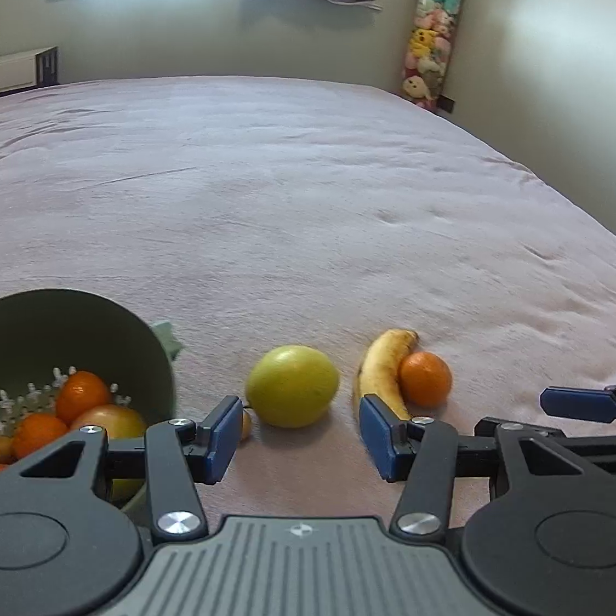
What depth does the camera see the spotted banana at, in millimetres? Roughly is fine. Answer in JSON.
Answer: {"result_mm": 331}
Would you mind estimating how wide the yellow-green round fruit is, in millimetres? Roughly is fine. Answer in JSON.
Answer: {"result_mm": 64}
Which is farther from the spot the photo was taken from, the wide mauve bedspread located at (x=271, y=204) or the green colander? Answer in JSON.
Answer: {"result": "wide mauve bedspread"}
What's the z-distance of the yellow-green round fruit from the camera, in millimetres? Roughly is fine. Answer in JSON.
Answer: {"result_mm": 287}
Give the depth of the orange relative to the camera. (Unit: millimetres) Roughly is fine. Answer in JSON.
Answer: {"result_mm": 325}
